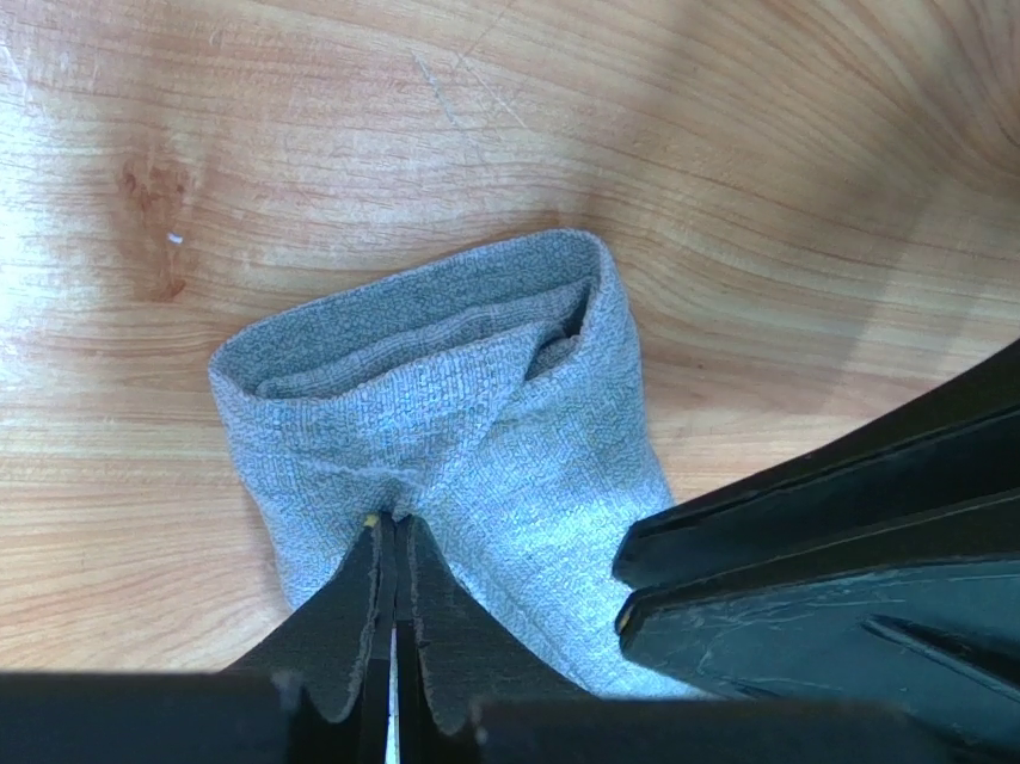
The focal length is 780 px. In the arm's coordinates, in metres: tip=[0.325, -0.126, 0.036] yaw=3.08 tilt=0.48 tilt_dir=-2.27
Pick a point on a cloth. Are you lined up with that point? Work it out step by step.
Cloth: pixel (429, 398)
Spot straight below the gripper: (360, 463)
Gap right in the image ~ 0.009 m
Gap up in the image ~ 0.025 m
Image right, in the arm's axes = (cos(yaw), sin(yaw)) = (cos(3.08), sin(3.08)) = (-0.998, 0.062)
Image up, in the arm's axes = (-sin(yaw), cos(yaw)) = (-0.062, -0.998)
Move = gap right * image right + gap up * image up = 0.009 * (-0.998, 0.062) + 0.025 * (-0.062, -0.998) = (-0.011, -0.024) m
New position = tip + move = (0.325, -0.126) + (-0.011, -0.024) = (0.314, -0.150) m
Length of the move = sqrt((-0.011)**2 + (-0.024)**2) = 0.026 m
Lined up (within 0.02 m)? 0.026 >= 0.02, so no
